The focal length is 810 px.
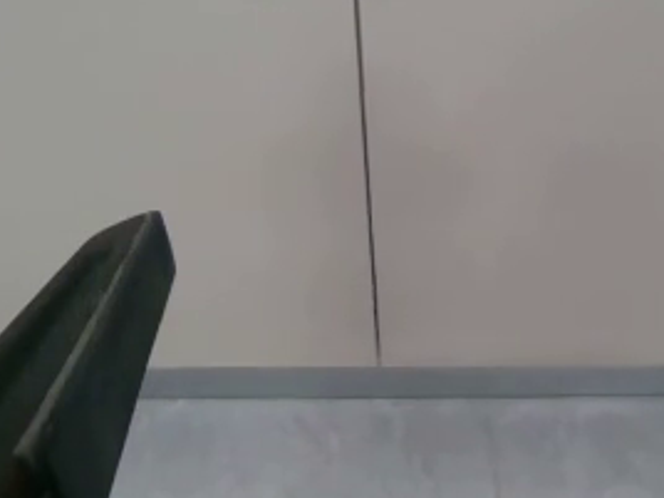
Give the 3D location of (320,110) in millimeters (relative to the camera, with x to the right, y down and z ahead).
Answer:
(-7, -113, 660)

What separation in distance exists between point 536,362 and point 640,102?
1.061 ft

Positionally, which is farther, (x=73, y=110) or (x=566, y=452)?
(x=566, y=452)

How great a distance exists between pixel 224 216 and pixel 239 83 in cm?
13.8

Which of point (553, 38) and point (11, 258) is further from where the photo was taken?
point (11, 258)

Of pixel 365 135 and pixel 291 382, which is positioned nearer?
pixel 365 135

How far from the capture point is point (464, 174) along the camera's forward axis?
691 mm

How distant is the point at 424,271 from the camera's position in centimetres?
76.8

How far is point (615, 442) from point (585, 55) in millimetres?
482

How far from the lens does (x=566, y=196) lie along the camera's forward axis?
69.7 centimetres

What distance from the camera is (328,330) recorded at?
82.9 centimetres

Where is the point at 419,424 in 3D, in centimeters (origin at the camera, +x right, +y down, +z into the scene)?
(10.5, 20.6, 92.7)

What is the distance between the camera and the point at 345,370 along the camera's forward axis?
92.6 cm

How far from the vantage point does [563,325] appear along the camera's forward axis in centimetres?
80.3

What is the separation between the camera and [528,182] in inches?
27.21

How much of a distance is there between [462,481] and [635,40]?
509 millimetres

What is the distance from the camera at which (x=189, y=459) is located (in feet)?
3.05
